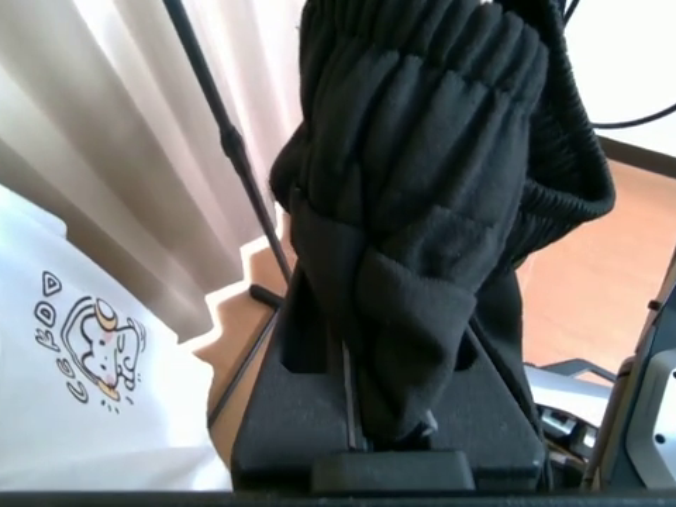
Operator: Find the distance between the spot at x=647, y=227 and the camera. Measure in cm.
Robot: 146.1 centimetres
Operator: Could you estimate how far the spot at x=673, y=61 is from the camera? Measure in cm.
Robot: 131.1 centimetres
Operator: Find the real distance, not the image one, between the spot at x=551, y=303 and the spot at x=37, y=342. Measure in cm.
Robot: 130.5 centimetres
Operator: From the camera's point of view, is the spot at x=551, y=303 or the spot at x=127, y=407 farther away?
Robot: the spot at x=551, y=303
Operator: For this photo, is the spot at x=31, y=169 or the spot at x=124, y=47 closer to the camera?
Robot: the spot at x=31, y=169
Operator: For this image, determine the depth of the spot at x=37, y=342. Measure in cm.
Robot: 49.4 centimetres
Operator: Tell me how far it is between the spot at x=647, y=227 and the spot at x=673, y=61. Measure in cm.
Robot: 48.7 centimetres
